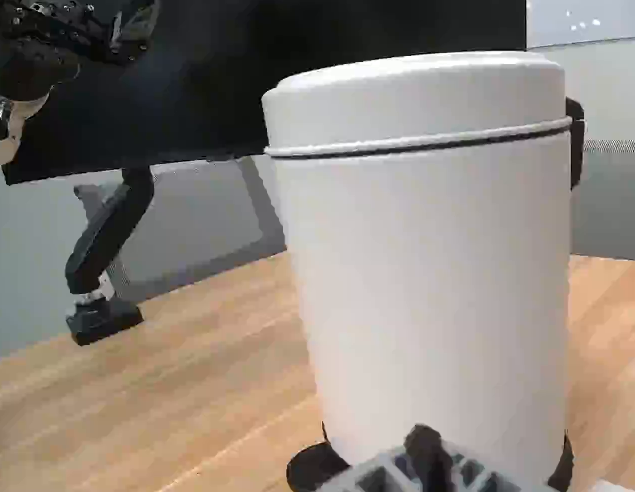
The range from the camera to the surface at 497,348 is 22.9 cm.
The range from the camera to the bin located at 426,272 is 21.9 cm.
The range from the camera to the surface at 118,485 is 39.3 cm.
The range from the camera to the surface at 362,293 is 23.5 cm.
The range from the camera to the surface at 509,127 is 20.4 cm.
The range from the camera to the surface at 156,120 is 68.5 cm.
